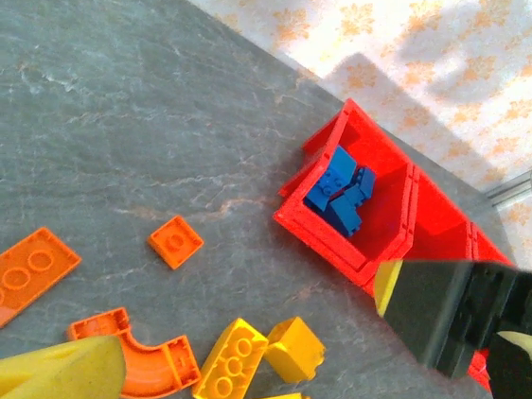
The real-world width of the orange square near (175,240) is close to 1.3 inches.
The estimated width of the yellow brick near (295,351) is 1.7 inches.
Of the pair the orange plate near (41,259) and the orange square near (175,240), the one farther out is the orange square.
